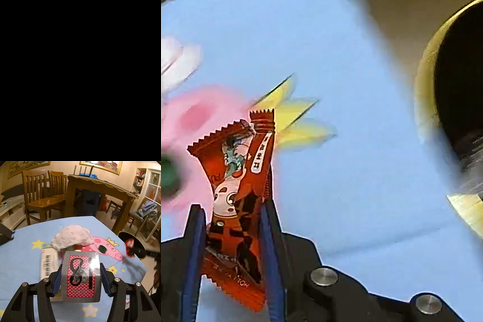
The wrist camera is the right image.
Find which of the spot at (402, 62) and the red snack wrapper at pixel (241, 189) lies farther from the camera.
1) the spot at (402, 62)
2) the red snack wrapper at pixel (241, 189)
1
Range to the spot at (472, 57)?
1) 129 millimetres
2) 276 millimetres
2
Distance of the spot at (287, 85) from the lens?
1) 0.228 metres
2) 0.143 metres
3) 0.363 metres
1
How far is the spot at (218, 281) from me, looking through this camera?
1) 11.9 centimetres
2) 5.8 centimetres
1
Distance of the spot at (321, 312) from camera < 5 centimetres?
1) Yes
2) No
2
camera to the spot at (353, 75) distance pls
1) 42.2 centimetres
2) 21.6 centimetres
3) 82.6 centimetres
2
